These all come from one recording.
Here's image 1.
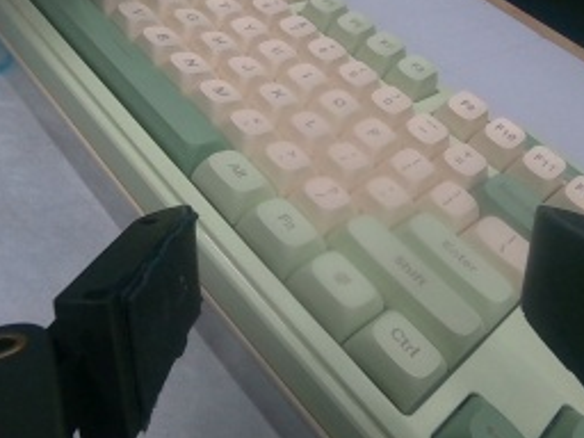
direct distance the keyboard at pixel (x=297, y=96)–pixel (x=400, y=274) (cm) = 8.7
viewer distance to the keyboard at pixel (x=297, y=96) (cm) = 19.1
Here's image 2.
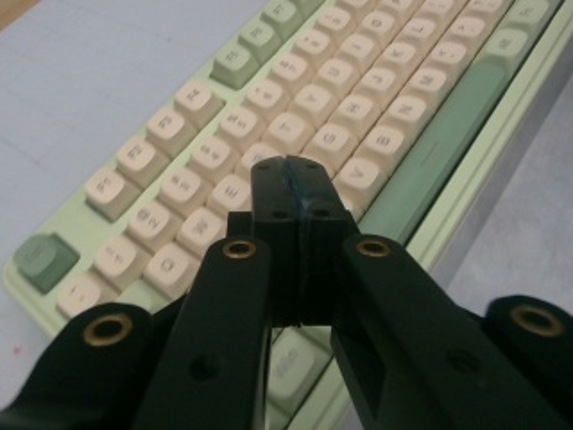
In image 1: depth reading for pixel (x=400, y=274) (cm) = 13.8
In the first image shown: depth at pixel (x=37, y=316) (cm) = 13.7
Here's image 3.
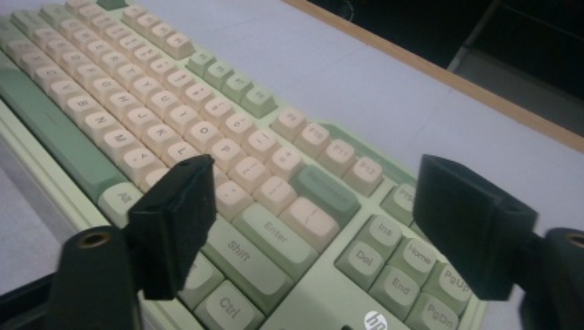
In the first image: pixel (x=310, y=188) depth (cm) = 15.3
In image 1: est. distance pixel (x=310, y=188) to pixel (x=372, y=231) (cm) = 2.3
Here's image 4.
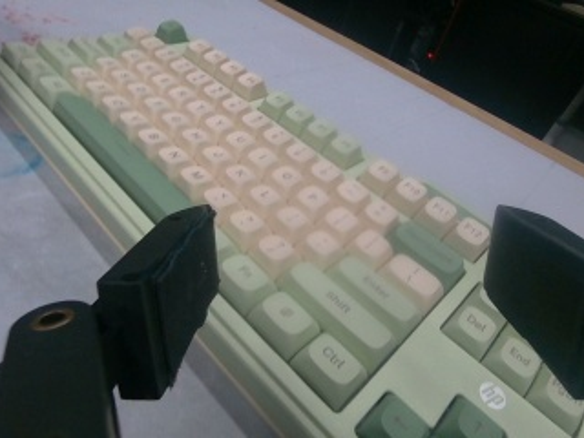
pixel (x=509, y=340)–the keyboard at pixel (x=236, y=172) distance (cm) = 14.3
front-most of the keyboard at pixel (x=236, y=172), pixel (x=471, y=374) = pixel (x=471, y=374)
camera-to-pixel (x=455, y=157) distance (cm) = 32.8
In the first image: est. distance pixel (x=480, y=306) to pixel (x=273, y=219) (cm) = 6.4
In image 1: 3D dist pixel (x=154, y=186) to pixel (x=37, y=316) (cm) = 4.8
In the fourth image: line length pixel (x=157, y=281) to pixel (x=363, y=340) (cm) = 9.4
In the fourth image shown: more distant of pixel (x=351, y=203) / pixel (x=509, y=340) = pixel (x=351, y=203)
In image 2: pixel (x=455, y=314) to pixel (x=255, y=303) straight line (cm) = 3.2
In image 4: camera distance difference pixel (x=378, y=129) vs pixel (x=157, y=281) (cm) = 27.0
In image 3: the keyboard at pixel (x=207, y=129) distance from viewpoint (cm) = 17.5
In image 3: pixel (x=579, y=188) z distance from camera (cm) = 27.2
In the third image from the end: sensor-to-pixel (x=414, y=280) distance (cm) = 7.2
